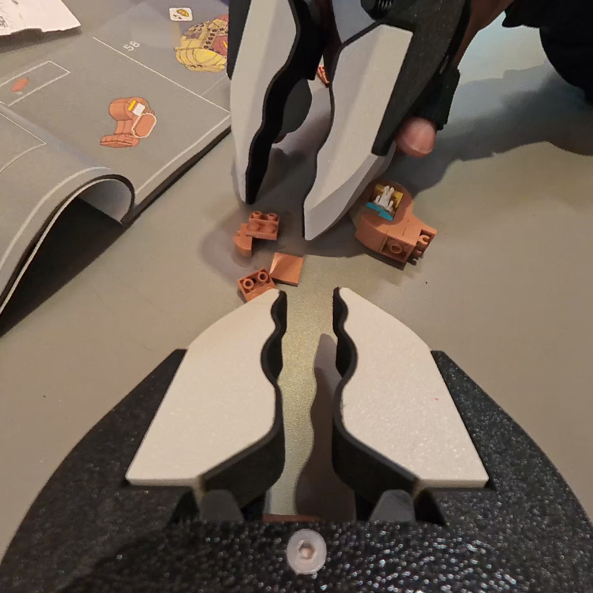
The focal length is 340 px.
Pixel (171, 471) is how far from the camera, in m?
Roughly 0.062 m.

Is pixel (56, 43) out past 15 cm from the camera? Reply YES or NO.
YES.

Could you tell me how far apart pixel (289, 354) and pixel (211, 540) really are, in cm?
Looks like 11.4 cm.

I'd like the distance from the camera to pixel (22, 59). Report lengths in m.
Roughly 0.238 m from the viewpoint.

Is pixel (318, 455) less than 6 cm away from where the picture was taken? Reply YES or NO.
NO.

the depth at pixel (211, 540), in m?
Depth: 0.048 m.

